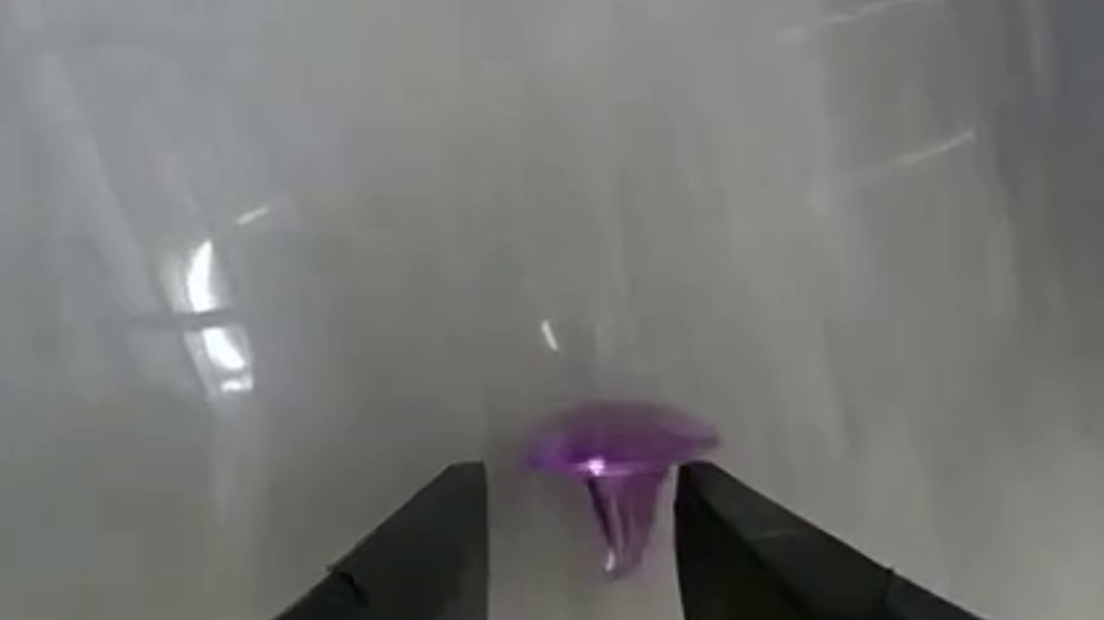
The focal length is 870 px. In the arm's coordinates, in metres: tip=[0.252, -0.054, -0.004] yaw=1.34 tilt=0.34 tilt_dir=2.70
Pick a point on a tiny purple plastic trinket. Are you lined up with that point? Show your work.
Tiny purple plastic trinket: at (610, 466)
Going straight down, the gripper lands at: (602, 509)
Offset right in the picture ≈ 0.001 m
Offset up in the picture ≈ 0.005 m
Picture right, in the arm's axes = (cos(yaw), sin(yaw)) = (cos(1.34), sin(1.34)) = (0.229, 0.973)
Picture up, in the arm's axes = (-sin(yaw), cos(yaw)) = (-0.973, 0.229)
Move = offset right * picture right + offset up * picture up = 0.001 * (0.229, 0.973) + 0.005 * (-0.973, 0.229) = (-0.005, 0.002) m
Goal = tip + move = (0.252, -0.054) + (-0.005, 0.002) = (0.247, -0.052) m
Length of the move = sqrt((-0.005)^2 + 0.002^2) = 0.005 m
Lined up (within 0.02 m)? 0.005 < 0.02, so yes
